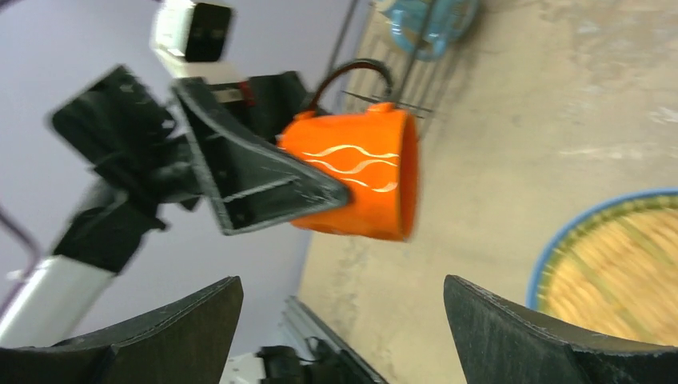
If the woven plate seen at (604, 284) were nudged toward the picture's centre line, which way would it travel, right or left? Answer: left
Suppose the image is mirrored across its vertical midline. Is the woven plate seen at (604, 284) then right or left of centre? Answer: left
